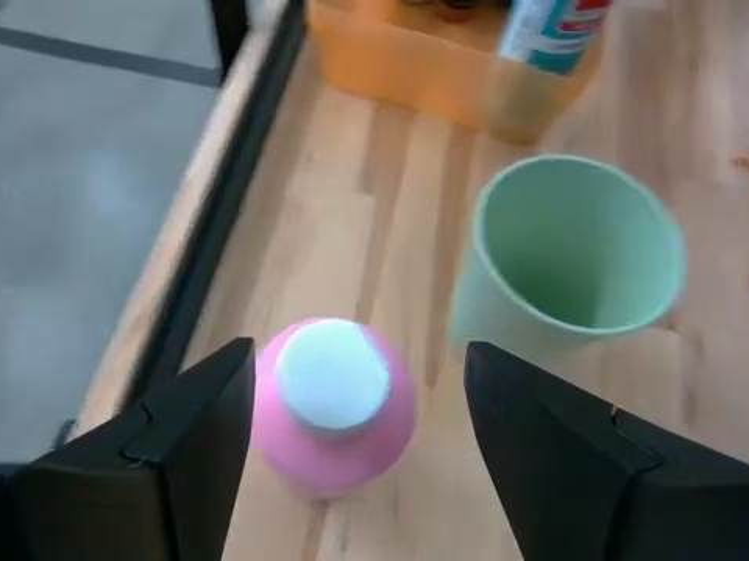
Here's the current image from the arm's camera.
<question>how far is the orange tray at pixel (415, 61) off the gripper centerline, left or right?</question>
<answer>5.2 centimetres to the right.</answer>
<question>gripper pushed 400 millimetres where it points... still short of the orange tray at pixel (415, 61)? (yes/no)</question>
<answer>No.</answer>
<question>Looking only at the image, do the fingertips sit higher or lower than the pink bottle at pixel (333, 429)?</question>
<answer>Higher.</answer>
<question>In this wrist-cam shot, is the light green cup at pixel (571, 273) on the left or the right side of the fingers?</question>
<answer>Right.</answer>
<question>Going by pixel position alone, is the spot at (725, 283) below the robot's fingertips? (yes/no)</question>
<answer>No.</answer>
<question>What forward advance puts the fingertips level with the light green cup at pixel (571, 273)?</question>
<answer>14.9 centimetres.</answer>
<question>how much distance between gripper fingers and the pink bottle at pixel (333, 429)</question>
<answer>1.6 centimetres.</answer>
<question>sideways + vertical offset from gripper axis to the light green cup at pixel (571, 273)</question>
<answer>12.0 centimetres to the right and 2.7 centimetres down.</answer>
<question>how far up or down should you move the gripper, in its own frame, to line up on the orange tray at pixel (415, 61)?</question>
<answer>8.0 centimetres up.</answer>
